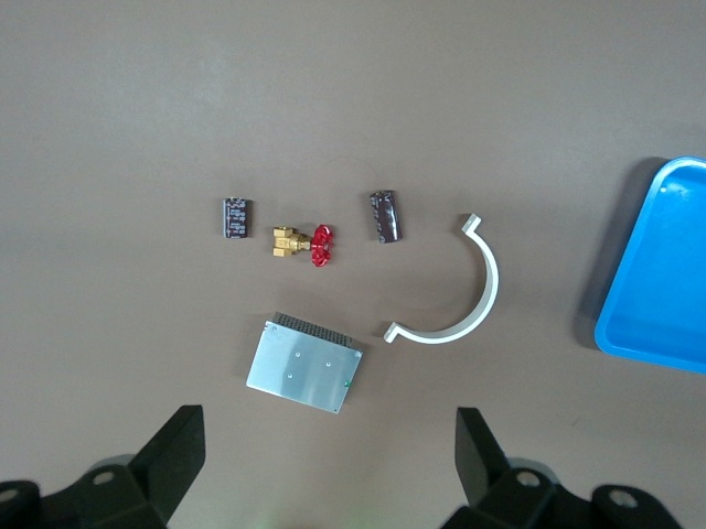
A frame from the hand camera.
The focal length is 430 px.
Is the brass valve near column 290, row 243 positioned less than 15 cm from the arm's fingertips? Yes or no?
No.
